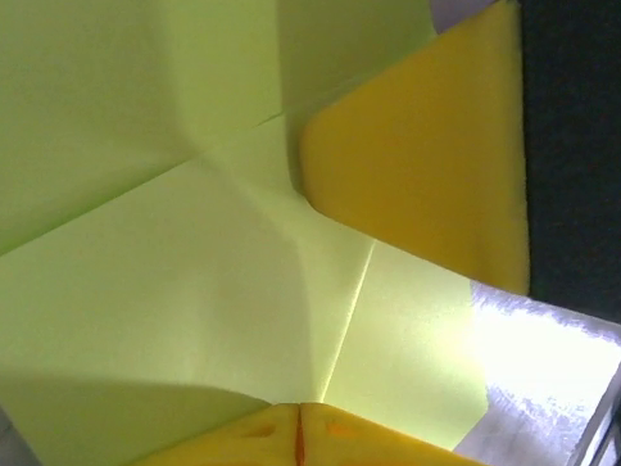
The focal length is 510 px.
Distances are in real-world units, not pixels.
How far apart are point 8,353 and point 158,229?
2.5cm

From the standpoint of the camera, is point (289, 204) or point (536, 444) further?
point (536, 444)

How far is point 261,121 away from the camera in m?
0.082

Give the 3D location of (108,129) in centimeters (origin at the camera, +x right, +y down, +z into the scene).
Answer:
(-2.7, -1.4, 6.6)

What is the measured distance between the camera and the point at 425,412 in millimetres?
124

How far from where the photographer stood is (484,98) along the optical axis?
0.193 feet

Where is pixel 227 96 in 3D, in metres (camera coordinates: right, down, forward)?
(-0.013, -0.021, 0.077)

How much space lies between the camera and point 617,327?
20.9 cm

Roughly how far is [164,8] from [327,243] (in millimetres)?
48

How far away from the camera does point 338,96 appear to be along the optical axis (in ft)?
0.302

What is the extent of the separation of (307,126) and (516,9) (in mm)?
36

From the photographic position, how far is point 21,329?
0.199ft

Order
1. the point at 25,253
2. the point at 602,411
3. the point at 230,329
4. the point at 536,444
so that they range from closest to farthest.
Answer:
the point at 25,253, the point at 230,329, the point at 536,444, the point at 602,411

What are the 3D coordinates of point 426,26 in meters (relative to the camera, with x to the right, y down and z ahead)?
(0.024, -0.043, 0.106)

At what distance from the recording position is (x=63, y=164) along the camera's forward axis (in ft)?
0.205

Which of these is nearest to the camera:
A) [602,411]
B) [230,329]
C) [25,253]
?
[25,253]

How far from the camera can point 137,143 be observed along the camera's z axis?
0.068 metres

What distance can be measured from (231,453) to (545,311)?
126 mm

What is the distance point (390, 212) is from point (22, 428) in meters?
0.057

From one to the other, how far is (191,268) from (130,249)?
10 millimetres

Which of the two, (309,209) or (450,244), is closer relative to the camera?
(450,244)

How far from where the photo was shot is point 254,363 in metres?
0.085

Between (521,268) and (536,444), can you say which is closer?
(521,268)
